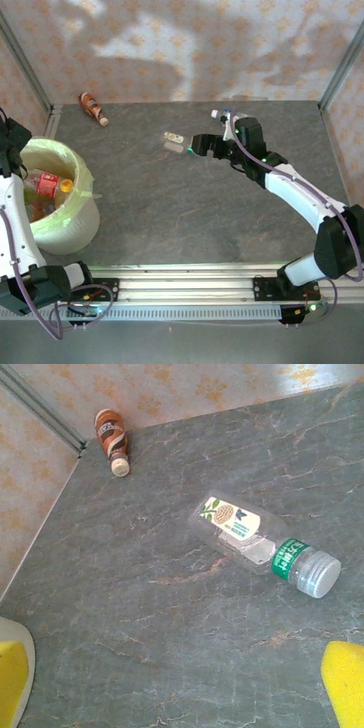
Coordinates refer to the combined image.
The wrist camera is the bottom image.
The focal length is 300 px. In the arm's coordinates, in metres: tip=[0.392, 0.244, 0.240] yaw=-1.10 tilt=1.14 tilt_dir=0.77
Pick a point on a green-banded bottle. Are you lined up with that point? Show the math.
Green-banded bottle: at (261, 542)
Spot straight below the gripper: (313, 710)
Offset right in the image ≈ -0.003 m
Offset up in the image ≈ 0.139 m
Image right, in the arm's axes = (cos(yaw), sin(yaw)) = (cos(-1.10), sin(-1.10)) = (0.454, -0.891)
Image up, in the arm's axes = (-sin(yaw), cos(yaw)) = (0.891, 0.454)
Move = offset right × image right + offset up × image up = -0.003 × (0.454, -0.891) + 0.139 × (0.891, 0.454) = (0.122, 0.066) m
Goal = tip + move = (0.392, 0.244) + (0.122, 0.066) = (0.514, 0.310) m
Length of the move = √(0.122² + 0.066²) = 0.139 m
Lined up (within 0.02 m)? 0.139 ≥ 0.02, so no
